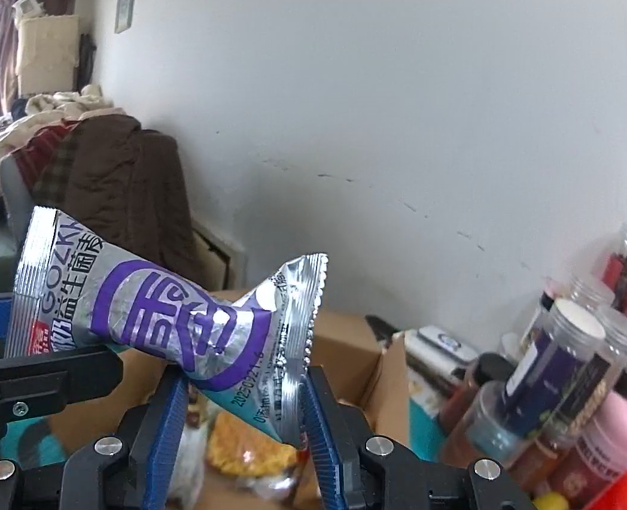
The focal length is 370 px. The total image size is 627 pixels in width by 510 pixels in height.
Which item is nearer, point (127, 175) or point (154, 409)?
point (154, 409)

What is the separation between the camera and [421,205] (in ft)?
1.855

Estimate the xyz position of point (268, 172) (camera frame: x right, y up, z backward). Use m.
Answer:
(-0.100, 0.191, -0.836)

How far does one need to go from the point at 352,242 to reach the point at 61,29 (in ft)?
9.196

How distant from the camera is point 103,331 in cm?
9.7

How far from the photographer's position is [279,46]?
734 mm

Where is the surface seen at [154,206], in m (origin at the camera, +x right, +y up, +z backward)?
(-0.383, 0.122, -0.831)

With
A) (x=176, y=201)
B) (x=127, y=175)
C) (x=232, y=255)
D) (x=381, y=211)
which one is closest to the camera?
(x=381, y=211)

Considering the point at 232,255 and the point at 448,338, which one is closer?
the point at 448,338

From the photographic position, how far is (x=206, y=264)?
3.435 ft

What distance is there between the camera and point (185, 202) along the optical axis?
87.5 centimetres

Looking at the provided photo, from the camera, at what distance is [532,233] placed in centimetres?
43.5

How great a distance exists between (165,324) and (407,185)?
53.4 cm

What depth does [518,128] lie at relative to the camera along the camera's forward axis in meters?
0.424

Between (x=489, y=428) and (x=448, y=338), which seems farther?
(x=448, y=338)

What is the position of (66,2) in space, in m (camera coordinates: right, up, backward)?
(-1.927, 2.230, -2.044)

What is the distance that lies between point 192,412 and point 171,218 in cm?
65.5

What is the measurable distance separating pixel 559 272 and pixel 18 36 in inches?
138.35

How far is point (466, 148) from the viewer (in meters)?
0.490

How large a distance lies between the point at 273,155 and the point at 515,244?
1.820 feet

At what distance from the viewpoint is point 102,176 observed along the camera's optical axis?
699 mm

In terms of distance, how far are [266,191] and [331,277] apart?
0.270 m

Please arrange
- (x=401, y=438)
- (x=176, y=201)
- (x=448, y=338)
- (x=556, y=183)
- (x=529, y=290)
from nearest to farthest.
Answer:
(x=401, y=438), (x=556, y=183), (x=529, y=290), (x=448, y=338), (x=176, y=201)
